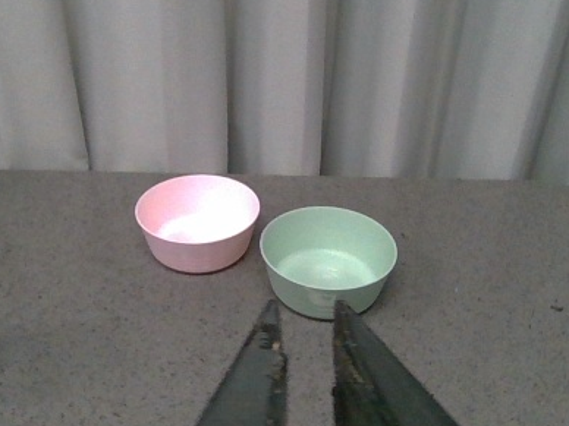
**Question:** is the point at (522,160) more distant from the lens than the point at (418,334)
Answer yes or no.
**Answer:** yes

**Question:** Of the point at (2,417) and the point at (97,239), which has the smaller depth?
**Answer:** the point at (2,417)

**Question:** From the point at (418,334), how far is the point at (2,417)?
**Answer:** 0.325 meters

